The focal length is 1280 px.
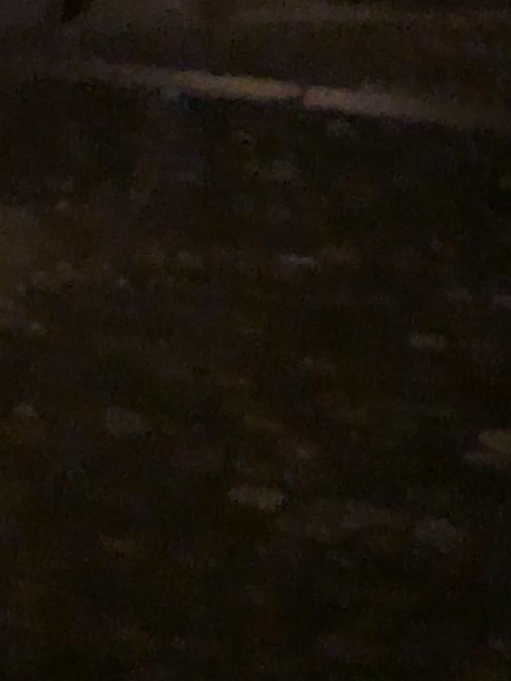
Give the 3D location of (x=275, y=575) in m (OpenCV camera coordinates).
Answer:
(0.03, 0.38, 2.17)

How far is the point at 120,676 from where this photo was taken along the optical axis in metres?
1.91

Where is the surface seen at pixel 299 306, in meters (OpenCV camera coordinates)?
(0.11, -0.09, 3.21)

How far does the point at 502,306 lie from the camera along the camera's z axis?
3.35m

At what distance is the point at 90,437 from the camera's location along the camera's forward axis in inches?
98.5

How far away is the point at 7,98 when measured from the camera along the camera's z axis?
4693 mm

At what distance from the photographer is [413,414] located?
2757mm

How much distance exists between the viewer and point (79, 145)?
425cm

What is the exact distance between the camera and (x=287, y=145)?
14.9 feet

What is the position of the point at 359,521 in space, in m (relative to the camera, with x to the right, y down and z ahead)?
(0.18, 0.32, 2.36)

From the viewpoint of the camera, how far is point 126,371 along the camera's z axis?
2.77 m

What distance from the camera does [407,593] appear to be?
219 cm
